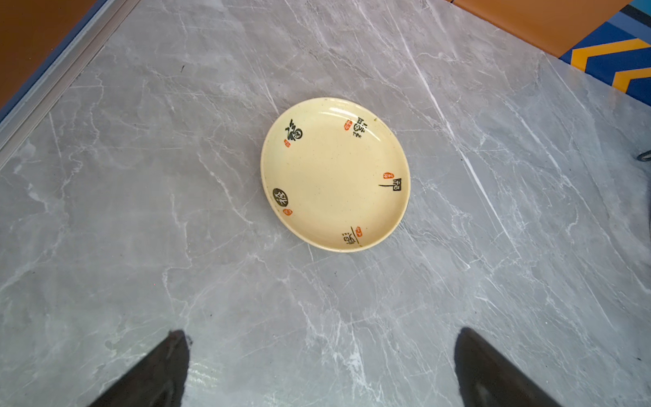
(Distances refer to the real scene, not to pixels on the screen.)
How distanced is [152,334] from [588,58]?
68.3 cm

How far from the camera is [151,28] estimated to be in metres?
0.289

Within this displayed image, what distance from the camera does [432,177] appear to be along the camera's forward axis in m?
0.319

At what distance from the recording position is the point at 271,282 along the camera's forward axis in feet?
0.827

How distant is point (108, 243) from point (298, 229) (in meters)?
0.159

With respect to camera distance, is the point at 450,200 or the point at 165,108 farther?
the point at 450,200

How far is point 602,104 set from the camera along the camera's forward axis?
1.377 feet

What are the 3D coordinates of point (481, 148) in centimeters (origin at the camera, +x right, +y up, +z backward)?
(19.6, 6.6, -34.5)

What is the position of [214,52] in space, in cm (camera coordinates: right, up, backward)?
(-12.4, 15.7, -29.8)

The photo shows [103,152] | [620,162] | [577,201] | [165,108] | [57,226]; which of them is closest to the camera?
[57,226]

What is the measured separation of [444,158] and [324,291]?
0.204 m

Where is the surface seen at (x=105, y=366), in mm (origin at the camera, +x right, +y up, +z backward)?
(-166, -115, -212)

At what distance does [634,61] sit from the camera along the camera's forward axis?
42.3cm

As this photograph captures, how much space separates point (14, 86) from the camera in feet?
0.820

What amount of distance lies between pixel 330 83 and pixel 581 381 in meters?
0.400

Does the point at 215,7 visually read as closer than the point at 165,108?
No

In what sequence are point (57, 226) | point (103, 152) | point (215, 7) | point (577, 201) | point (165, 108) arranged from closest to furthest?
point (57, 226) → point (103, 152) → point (165, 108) → point (215, 7) → point (577, 201)

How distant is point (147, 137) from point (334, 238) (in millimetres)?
199

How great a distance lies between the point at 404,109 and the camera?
1.099ft

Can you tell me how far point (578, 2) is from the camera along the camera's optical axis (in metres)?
0.381

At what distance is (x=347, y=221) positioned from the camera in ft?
0.894

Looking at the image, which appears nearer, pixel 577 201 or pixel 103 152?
pixel 103 152

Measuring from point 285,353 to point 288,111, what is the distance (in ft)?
0.684
